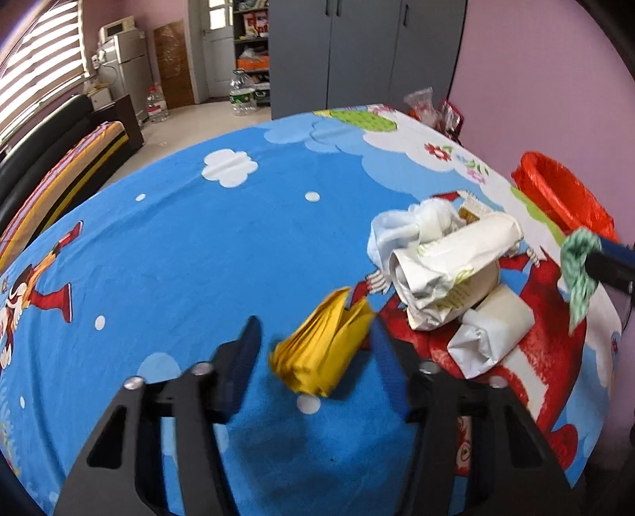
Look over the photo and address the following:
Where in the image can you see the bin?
(564, 197)

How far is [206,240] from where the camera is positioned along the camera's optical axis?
6.96 inches

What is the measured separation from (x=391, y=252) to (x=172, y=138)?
223.5 cm

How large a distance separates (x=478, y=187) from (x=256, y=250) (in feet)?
0.840

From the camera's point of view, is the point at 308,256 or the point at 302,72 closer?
the point at 308,256

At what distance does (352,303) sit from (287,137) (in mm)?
230

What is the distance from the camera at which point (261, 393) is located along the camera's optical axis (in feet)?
0.377

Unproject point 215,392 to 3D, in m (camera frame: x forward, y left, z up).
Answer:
(0.066, 0.033, -0.043)

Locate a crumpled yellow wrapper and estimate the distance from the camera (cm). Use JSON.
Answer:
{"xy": [324, 355], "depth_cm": 10.3}

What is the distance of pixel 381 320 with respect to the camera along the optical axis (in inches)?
4.34

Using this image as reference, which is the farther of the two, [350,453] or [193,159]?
[193,159]

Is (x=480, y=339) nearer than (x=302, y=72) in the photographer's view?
Yes

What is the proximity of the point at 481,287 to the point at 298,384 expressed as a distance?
4.85 inches

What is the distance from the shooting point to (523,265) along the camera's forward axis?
169 mm

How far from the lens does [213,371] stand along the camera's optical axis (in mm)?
73

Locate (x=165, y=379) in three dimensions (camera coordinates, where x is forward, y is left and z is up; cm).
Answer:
(11.3, 9.0, -7.1)

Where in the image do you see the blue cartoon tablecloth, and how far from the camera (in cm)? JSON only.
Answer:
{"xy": [199, 254], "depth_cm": 16.8}

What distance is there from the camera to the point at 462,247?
11.6 centimetres

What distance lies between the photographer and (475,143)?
0.922 meters

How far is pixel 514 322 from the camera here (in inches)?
4.41
